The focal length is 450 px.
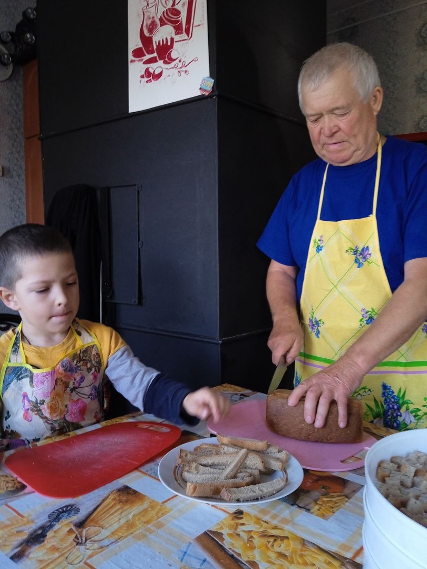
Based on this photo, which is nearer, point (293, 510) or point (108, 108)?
point (293, 510)

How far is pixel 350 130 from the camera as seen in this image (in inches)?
45.4

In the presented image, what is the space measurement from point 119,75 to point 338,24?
5.34 ft

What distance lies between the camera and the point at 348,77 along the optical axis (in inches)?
43.7

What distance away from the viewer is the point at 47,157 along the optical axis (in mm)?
2352

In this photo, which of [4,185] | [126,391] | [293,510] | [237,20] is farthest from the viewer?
[4,185]

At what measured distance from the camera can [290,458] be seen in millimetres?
803

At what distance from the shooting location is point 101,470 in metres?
0.79

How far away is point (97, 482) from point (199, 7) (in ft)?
5.33

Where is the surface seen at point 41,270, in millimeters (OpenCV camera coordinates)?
(-433, -35, 1146)

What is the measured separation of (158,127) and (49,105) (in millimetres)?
827

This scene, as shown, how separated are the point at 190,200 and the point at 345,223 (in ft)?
2.37

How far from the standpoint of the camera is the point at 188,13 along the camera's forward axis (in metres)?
1.70

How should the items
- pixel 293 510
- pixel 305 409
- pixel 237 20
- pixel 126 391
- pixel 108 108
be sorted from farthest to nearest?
pixel 108 108, pixel 237 20, pixel 126 391, pixel 305 409, pixel 293 510

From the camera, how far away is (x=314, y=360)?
1292 millimetres

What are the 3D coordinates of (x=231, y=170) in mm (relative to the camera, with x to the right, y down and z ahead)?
(67, -434, 1725)

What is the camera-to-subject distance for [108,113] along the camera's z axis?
2.03 metres

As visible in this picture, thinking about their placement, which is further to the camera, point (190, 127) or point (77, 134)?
point (77, 134)

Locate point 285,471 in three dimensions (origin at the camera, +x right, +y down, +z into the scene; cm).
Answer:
(12, 31, 76)

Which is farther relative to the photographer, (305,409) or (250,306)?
(250,306)

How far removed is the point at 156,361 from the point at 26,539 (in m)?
1.36

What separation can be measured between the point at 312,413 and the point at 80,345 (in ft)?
2.17

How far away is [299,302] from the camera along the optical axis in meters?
1.36
